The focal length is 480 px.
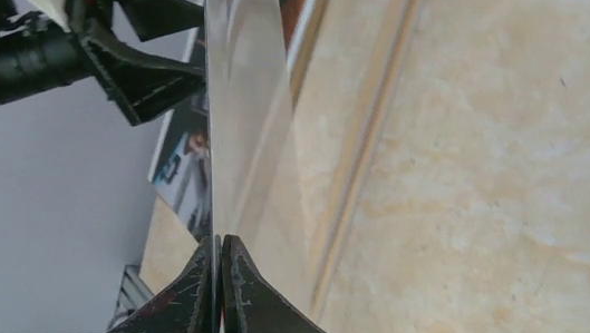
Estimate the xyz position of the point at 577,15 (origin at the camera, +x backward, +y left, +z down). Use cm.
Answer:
(-32.0, -17.2, -9.3)

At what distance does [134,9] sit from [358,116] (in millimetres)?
232

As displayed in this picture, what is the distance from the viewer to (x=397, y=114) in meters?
0.417

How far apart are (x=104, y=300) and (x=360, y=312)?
0.582 m

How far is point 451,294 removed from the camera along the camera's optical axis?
1.156 feet

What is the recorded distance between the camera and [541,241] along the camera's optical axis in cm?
31.3

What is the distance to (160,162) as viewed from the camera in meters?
0.779

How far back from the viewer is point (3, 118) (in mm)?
672

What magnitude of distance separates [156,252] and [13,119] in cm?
29.8

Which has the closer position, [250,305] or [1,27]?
[250,305]

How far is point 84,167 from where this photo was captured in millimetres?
757

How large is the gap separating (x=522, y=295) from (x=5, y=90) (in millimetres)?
427

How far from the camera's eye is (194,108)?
713mm

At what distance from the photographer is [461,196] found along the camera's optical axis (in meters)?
0.359

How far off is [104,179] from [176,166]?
15.2 centimetres

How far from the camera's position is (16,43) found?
1.243 ft

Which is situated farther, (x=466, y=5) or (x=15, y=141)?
(x=15, y=141)

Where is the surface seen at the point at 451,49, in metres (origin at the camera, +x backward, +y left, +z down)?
(-0.387, -0.117, -0.089)

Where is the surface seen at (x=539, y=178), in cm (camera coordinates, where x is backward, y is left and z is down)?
(-32.0, -15.1, 0.8)

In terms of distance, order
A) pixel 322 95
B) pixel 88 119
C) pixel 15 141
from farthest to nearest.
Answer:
pixel 88 119, pixel 15 141, pixel 322 95

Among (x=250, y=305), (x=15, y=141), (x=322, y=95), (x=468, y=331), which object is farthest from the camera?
(x=15, y=141)

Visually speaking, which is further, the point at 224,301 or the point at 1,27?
the point at 1,27

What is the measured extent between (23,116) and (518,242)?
2.207 ft
